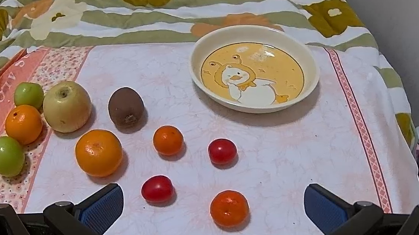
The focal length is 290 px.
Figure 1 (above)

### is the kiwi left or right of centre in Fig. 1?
Left

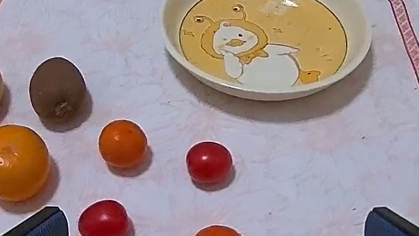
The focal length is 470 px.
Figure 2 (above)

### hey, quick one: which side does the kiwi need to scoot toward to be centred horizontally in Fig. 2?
Right

